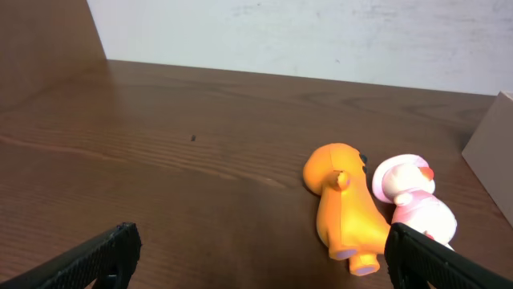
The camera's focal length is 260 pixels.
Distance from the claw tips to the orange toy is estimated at 6.2 inches.
